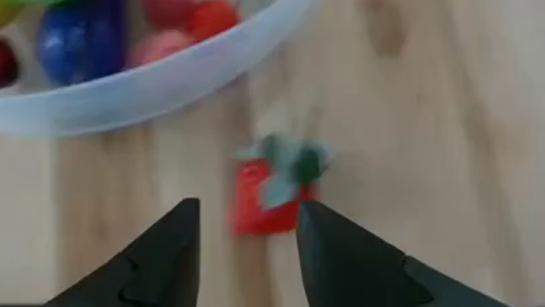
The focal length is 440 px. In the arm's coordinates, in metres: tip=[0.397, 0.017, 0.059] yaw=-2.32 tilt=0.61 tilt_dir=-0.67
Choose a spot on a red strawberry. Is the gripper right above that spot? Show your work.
Red strawberry: pixel (257, 220)
Going straight down, the gripper lands at: (252, 234)
Offset right in the picture ≈ 0.002 m
Offset up in the picture ≈ 0.005 m
Picture right, in the arm's axes = (cos(yaw), sin(yaw)) = (cos(-2.32), sin(-2.32)) = (-0.681, -0.732)
Picture up, in the arm's axes = (-sin(yaw), cos(yaw)) = (0.732, -0.681)
Move = offset right × picture right + offset up × picture up = 0.002 × (-0.681, -0.732) + 0.005 × (0.732, -0.681) = (0.002, -0.005) m
Target = tip + move = (0.397, 0.017) + (0.002, -0.005) = (0.399, 0.012) m
Length of the move = √(0.002² + (-0.005)²) = 0.005 m
Lined up (within 0.02 m)? 0.005 < 0.02, so yes
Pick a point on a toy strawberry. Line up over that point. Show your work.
Toy strawberry: pixel (284, 164)
Going straight down, the gripper lands at: (252, 234)
Offset right in the picture ≈ 0.013 m
Offset up in the picture ≈ 0.026 m
Picture right, in the arm's axes = (cos(yaw), sin(yaw)) = (cos(-2.32), sin(-2.32)) = (-0.681, -0.732)
Picture up, in the arm's axes = (-sin(yaw), cos(yaw)) = (0.732, -0.681)
Move = offset right × picture right + offset up × picture up = 0.013 × (-0.681, -0.732) + 0.026 × (0.732, -0.681) = (0.010, -0.027) m
Target = tip + move = (0.397, 0.017) + (0.010, -0.027) = (0.407, -0.010) m
Length of the move = √(0.010² + (-0.027)²) = 0.029 m
Lined up already (within 0.02 m)? 0.029 ≥ 0.02, so no
